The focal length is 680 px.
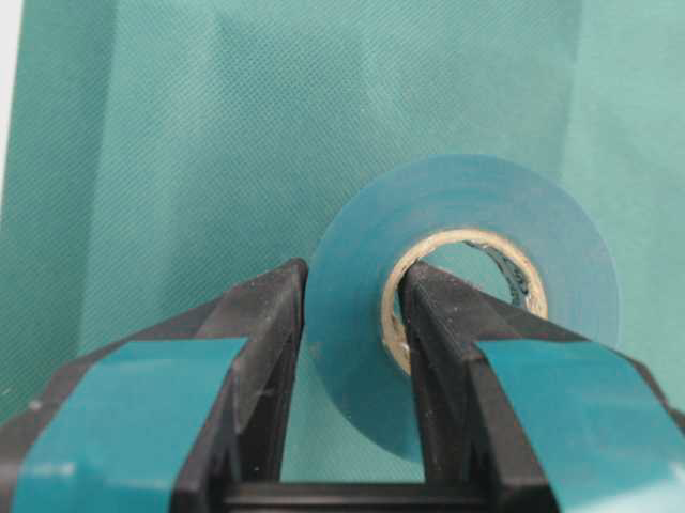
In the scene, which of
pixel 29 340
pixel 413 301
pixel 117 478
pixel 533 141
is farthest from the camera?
pixel 533 141

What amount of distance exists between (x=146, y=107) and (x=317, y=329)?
0.304 feet

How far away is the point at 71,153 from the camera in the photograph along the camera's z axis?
19.7cm

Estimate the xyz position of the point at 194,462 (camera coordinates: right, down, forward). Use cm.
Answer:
(-1.5, 2.3, 7.6)

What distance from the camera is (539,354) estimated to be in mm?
93

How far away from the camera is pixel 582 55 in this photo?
21.7 cm

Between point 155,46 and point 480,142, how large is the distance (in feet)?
0.329

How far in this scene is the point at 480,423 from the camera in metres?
0.083

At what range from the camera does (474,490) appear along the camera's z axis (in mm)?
80

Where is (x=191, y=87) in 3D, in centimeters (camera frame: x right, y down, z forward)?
(-4.1, -4.7, 20.2)

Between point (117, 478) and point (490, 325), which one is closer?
point (117, 478)

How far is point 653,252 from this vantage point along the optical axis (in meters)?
0.218

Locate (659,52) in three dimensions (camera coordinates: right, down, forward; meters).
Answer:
(0.104, -0.062, 0.220)

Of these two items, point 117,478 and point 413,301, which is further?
point 413,301

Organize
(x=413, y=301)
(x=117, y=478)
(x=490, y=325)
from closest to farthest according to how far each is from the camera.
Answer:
(x=117, y=478) < (x=490, y=325) < (x=413, y=301)

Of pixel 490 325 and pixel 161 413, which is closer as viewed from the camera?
pixel 161 413

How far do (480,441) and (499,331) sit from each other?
28mm

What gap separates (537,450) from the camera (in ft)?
0.241

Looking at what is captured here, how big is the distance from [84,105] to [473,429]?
155 millimetres

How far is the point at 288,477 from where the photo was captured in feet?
0.662

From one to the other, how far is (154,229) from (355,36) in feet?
0.271

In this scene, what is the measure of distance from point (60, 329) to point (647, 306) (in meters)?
0.176

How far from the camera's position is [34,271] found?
7.63 inches
